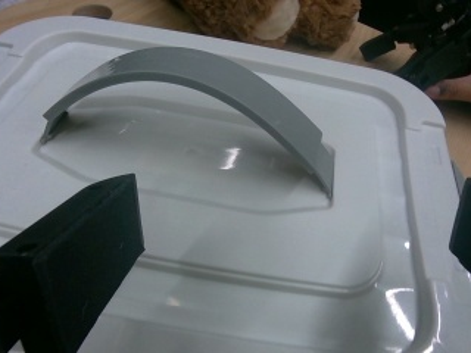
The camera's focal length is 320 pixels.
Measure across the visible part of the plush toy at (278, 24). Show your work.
Real span ~ 19.1 cm
Edges: (196, 24), (353, 24)
Span in the image = 353 - 196 = 157 px
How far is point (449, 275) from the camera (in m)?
0.109
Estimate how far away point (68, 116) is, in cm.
14.8
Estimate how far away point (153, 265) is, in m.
0.111
